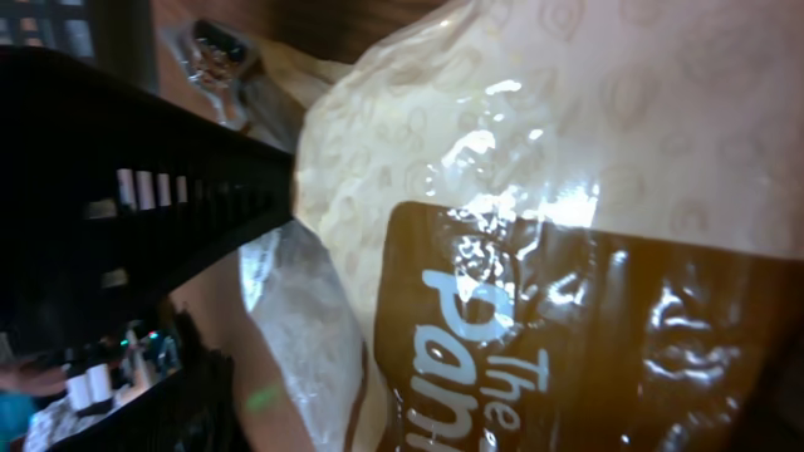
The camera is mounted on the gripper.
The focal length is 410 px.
Is 74 mm more than the distance from the fingertips to the bag at pixel (567, 226)? Yes or no?
Yes
